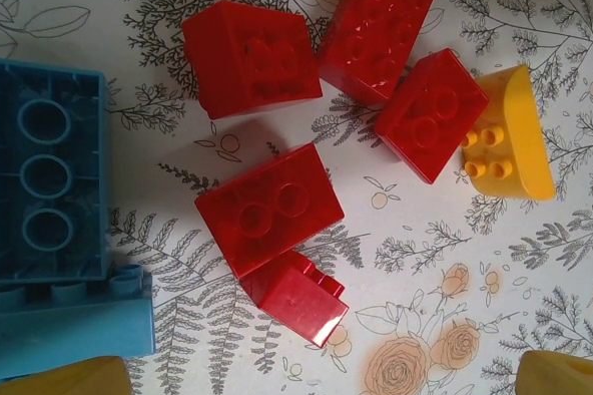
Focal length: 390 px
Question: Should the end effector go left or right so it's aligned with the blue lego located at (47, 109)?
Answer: Left.

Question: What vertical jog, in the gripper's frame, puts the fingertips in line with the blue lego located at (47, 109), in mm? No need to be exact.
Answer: 53 millimeters up.

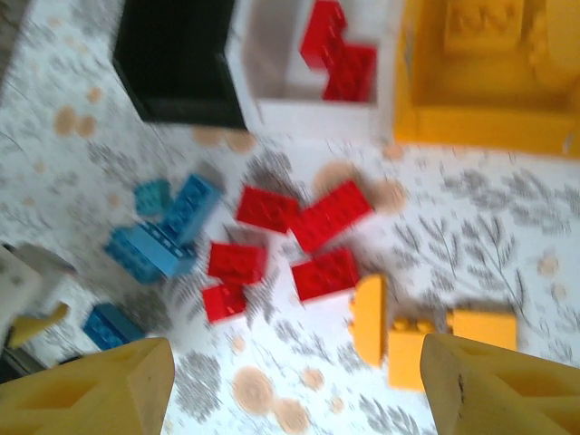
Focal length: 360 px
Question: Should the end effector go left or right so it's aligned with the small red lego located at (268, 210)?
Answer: Left.

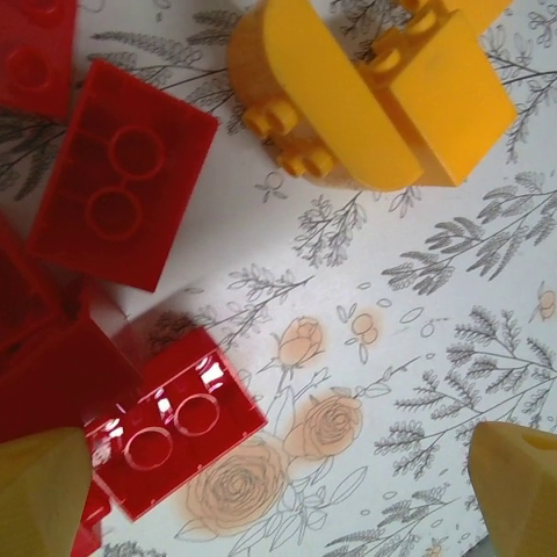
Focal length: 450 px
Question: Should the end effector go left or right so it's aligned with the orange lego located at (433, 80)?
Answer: Right.

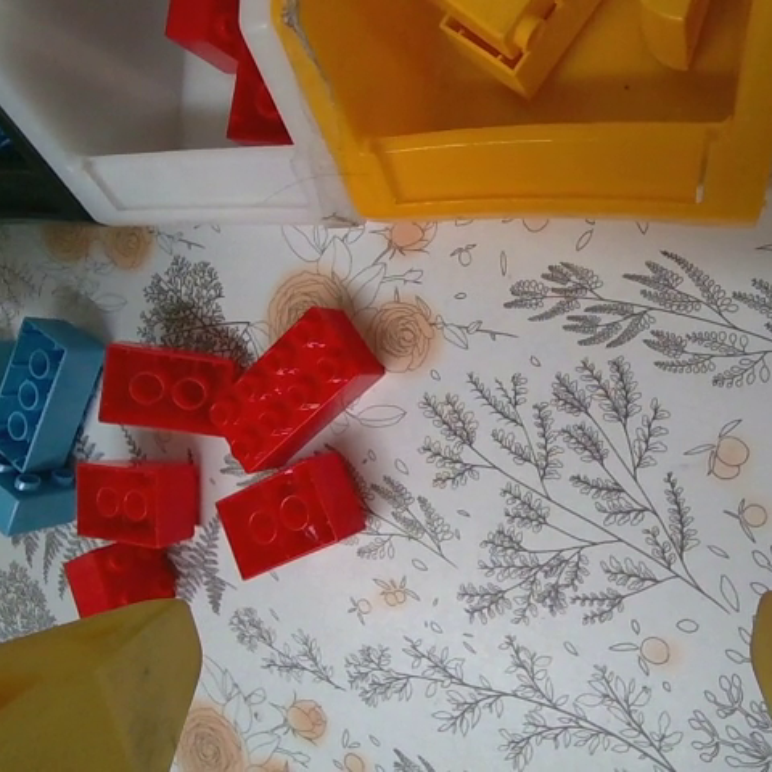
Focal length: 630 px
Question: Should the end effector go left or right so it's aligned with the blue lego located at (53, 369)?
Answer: Left.

